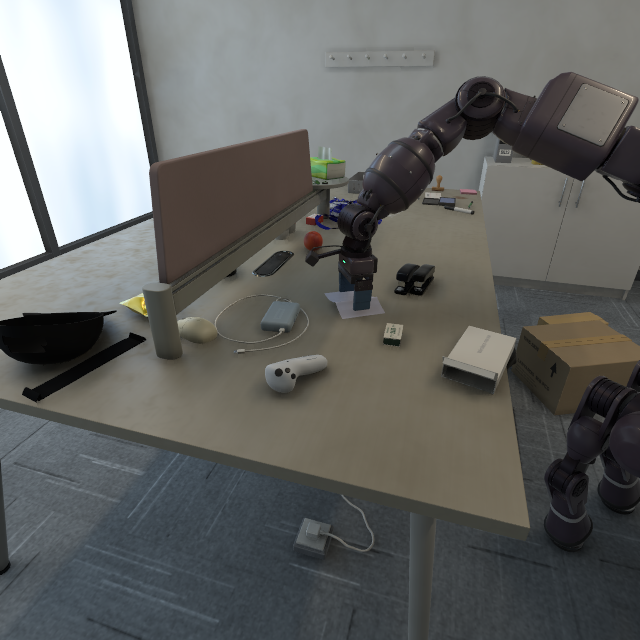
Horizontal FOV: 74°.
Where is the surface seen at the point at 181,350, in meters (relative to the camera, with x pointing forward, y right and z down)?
(0.811, -0.266, 0.059)

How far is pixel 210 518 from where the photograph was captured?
1.347 meters

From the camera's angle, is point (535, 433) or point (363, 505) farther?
point (535, 433)

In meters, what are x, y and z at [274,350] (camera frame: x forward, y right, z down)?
(0.834, -0.090, 0.060)

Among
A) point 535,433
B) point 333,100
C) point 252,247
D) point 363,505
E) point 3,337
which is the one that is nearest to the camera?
point 3,337

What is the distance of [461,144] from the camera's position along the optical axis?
117.82 inches

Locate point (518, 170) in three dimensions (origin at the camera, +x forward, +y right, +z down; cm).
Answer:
(258.3, 121.6, -91.6)

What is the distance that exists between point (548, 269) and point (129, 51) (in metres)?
3.537

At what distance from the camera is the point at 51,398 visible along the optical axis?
2.303 ft

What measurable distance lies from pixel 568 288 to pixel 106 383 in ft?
9.744

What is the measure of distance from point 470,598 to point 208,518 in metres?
0.799

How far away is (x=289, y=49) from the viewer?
303.4 centimetres

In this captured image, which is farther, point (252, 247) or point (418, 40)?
point (418, 40)

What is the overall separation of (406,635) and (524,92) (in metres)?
3.047

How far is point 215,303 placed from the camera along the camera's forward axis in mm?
1017

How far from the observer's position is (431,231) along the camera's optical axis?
5.070 feet

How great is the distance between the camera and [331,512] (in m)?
1.367

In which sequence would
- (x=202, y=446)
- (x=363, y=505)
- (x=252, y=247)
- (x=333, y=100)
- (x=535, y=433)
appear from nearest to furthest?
(x=202, y=446)
(x=252, y=247)
(x=363, y=505)
(x=535, y=433)
(x=333, y=100)

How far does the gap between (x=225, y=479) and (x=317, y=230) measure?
3.115 feet

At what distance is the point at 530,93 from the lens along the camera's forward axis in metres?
2.743

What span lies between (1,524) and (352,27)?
128.05 inches

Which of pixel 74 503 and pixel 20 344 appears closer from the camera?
pixel 20 344

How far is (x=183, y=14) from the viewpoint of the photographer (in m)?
3.133
